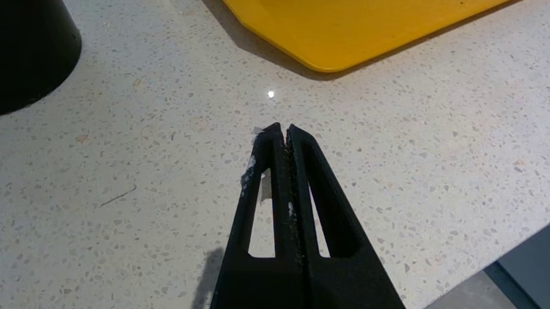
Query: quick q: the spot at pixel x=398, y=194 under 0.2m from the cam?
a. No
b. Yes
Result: a.
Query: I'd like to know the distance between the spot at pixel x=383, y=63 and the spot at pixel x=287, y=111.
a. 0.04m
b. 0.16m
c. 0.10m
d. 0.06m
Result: c.
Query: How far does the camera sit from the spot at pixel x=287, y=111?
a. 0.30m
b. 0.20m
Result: a.
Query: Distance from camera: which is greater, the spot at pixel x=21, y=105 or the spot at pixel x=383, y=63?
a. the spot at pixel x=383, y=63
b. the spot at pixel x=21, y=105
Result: a.
